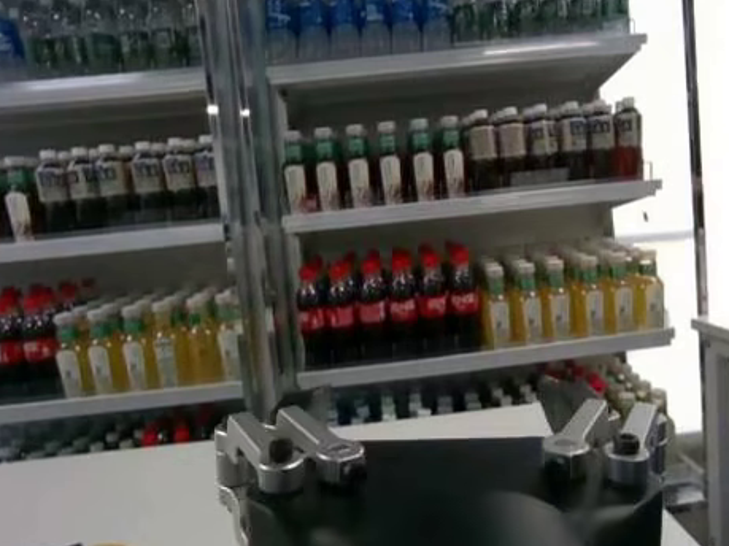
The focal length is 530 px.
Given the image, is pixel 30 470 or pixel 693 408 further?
pixel 693 408

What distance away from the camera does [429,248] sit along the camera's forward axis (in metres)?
1.393

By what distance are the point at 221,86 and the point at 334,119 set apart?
0.460 meters

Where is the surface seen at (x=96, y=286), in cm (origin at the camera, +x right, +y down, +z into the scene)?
(-74.2, 3.9, 155.6)

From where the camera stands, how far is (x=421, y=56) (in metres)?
1.217

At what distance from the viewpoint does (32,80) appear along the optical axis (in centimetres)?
131.3

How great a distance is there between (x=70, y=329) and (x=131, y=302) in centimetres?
14.8

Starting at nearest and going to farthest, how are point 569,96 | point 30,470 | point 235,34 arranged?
1. point 30,470
2. point 235,34
3. point 569,96

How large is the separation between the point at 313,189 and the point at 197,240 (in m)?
0.285

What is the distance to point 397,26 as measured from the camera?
1249 mm

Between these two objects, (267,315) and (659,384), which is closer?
(267,315)

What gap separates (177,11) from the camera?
1.271 meters

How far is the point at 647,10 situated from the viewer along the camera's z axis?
1.499 meters

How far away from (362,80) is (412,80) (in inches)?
4.90

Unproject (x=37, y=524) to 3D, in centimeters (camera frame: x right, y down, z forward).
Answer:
(-31.9, 24.8, 55.0)

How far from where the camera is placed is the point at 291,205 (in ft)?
4.088

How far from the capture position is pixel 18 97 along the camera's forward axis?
1.267 meters

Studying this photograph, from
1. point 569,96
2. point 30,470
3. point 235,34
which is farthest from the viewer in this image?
point 569,96

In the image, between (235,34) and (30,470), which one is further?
(235,34)

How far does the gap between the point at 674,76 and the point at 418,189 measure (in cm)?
97.2

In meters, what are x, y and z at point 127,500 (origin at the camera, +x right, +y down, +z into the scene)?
(-0.245, 0.238, 0.574)

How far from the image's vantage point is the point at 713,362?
98.4 cm

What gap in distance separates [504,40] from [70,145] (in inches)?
47.19
